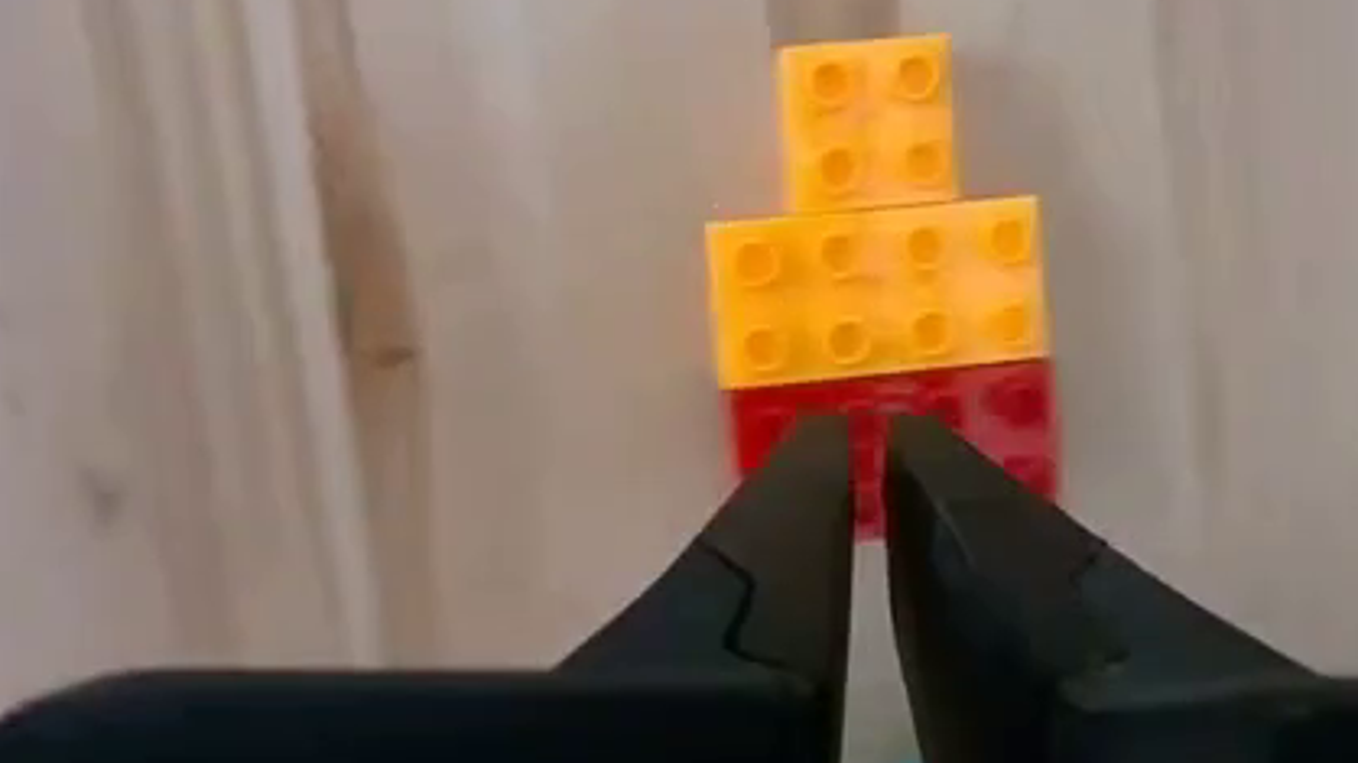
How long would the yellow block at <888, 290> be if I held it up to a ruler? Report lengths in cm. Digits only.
6.3
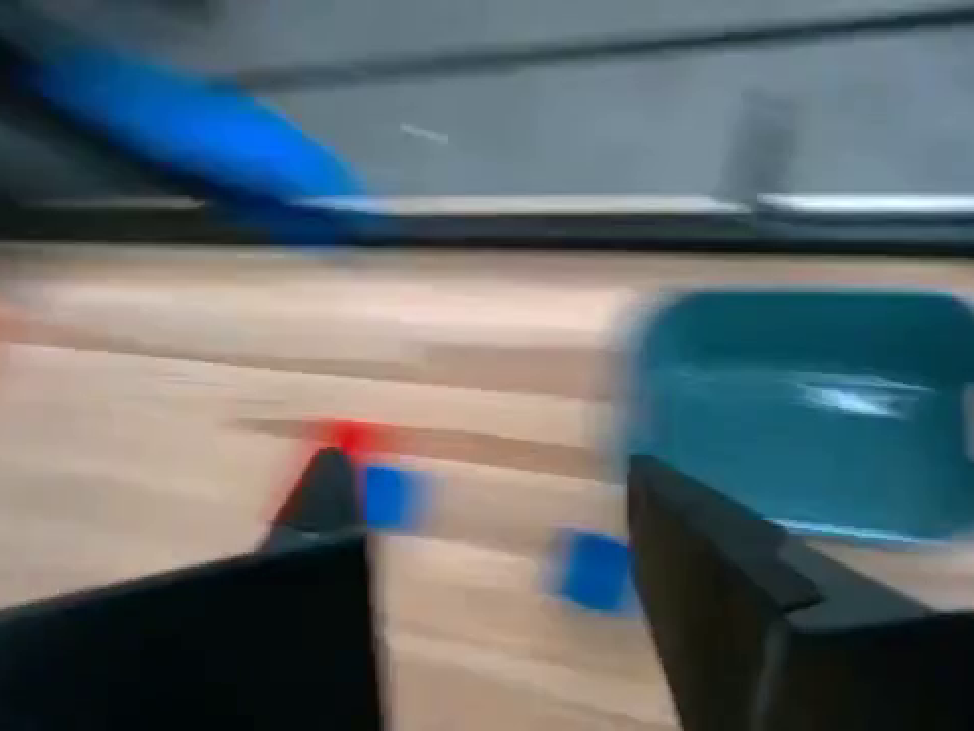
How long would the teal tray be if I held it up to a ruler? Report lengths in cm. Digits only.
15.0
